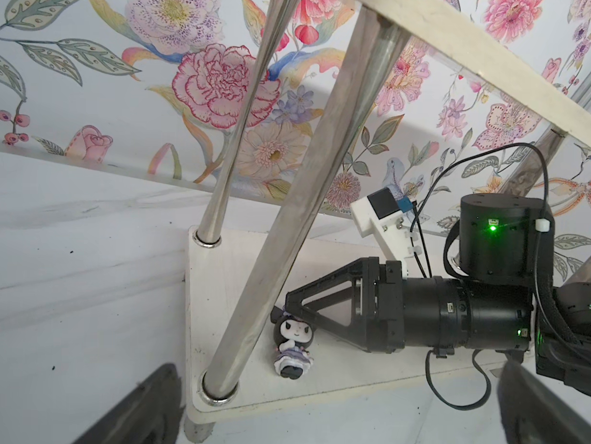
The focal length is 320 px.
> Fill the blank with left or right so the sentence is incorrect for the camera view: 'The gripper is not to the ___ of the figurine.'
right
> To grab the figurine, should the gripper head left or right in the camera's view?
left
